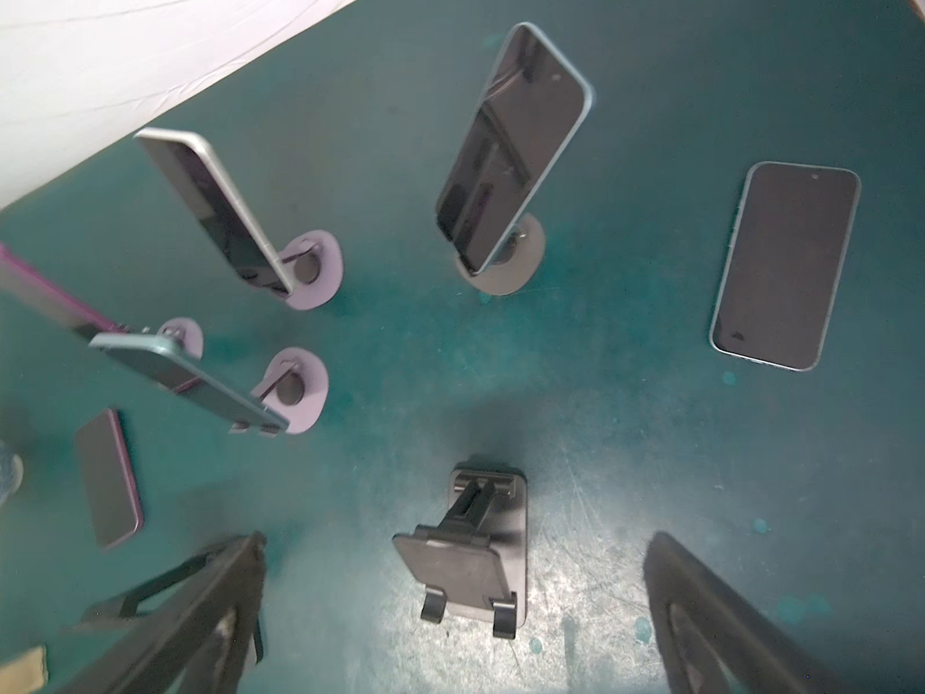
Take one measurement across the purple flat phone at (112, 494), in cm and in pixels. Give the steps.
True span ≈ 15.2 cm
Edge pixels: (96, 417), (123, 540)
Span in the image = √((123 − 96)² + (540 − 417)²) = 126 px
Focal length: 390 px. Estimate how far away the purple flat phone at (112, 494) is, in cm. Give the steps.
Depth = focal length × true span / span in the image = 390 × 15.2 / 126 = 47.0 cm
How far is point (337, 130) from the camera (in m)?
0.462
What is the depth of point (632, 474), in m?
0.320
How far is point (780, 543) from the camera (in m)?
0.285
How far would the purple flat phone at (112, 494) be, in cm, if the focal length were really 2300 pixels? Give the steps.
Depth = focal length × true span / span in the image = 2300 × 15.2 / 126 = 277.5 cm
